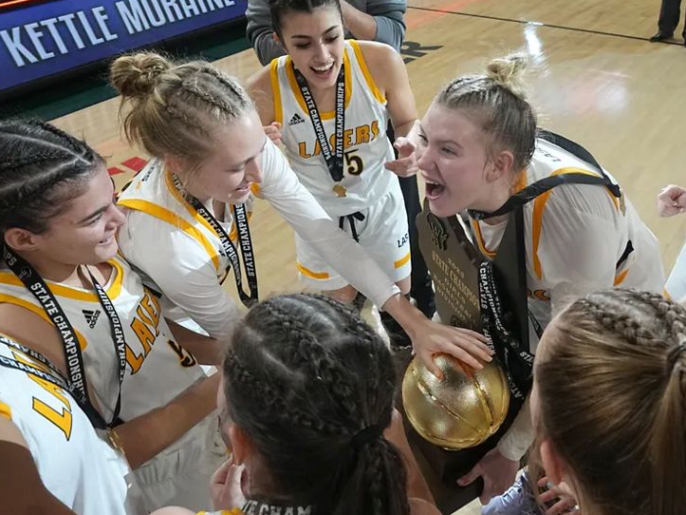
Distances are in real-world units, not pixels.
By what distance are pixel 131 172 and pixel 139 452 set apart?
3.45 m

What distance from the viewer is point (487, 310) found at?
1740 mm

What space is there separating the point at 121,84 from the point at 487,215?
1.17 meters

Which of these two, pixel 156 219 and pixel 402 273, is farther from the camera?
pixel 402 273

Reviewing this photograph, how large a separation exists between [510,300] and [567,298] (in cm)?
17

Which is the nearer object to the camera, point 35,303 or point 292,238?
point 35,303

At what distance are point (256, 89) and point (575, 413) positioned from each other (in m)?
2.11

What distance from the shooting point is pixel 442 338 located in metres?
1.74

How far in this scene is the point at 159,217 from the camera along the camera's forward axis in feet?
6.04

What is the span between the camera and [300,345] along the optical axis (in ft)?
3.28

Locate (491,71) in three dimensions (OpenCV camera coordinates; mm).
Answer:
(446, -558, 1698)

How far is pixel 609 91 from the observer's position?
5311mm

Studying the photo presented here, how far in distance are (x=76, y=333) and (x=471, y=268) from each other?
1.03 m

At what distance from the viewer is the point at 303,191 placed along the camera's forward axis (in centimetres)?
223

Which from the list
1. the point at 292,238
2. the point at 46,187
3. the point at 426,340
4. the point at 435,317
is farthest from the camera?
the point at 292,238

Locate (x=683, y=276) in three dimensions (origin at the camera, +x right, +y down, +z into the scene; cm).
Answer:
(123, 7, 196)

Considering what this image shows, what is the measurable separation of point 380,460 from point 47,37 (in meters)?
6.47

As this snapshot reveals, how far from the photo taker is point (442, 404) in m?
1.69

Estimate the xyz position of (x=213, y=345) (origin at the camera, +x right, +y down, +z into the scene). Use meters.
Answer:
(-0.40, 0.28, 2.02)

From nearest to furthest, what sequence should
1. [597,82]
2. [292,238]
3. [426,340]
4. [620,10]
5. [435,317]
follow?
[426,340], [435,317], [292,238], [597,82], [620,10]

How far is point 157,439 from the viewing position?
172cm

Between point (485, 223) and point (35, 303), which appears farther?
point (485, 223)

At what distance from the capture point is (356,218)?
2762 millimetres
